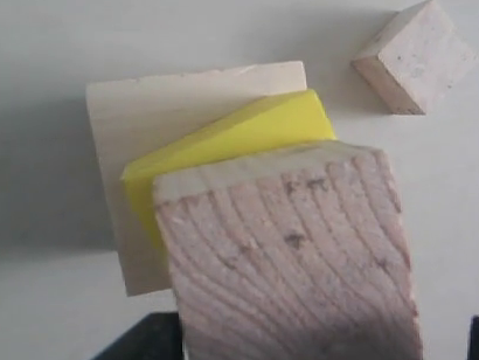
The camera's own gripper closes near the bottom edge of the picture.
**how far sideways is the small cube at pixel column 417, row 57 from the tool tip**
4.2 cm to the right

**Using the camera on the wrist, should the hand be nudged up or down to point right at the small cube at pixel column 417, row 57?**
Up

**Along the viewing direction, how far away is the small cube at pixel column 417, row 57?**
27.3 cm

